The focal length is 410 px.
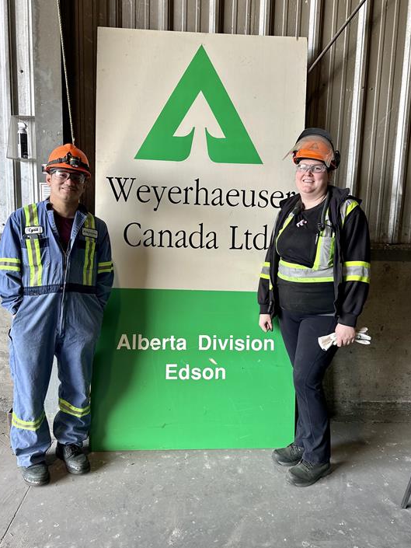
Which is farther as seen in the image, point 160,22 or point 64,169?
point 160,22

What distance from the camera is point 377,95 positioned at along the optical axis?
9.63ft

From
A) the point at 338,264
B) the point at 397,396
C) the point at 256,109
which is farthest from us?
the point at 397,396

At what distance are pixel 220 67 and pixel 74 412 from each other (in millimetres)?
2259

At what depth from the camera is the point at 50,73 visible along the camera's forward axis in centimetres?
254

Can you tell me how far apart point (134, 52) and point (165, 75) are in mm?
223

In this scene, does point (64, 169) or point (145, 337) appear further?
point (145, 337)

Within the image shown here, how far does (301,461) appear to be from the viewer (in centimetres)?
244

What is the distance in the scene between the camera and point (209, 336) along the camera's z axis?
2.65m

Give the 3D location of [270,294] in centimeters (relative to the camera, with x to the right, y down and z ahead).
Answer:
(39, 12, 247)

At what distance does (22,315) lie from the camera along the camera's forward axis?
221 cm

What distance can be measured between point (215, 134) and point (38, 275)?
1.34 metres

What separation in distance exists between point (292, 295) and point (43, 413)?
1.56 meters

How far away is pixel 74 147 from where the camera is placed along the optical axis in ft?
7.46

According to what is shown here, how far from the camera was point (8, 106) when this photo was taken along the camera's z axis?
2.76m

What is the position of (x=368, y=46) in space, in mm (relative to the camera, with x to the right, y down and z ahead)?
(1124, -1569, 2876)

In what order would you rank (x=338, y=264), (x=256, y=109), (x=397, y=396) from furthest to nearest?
(x=397, y=396), (x=256, y=109), (x=338, y=264)

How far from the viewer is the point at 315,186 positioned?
2254 millimetres

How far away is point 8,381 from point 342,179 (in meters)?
2.83

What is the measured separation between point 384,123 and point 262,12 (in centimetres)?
113

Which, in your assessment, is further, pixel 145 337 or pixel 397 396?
pixel 397 396

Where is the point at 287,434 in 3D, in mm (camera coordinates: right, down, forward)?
(530, 1046, 2706)

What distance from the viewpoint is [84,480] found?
7.64 feet
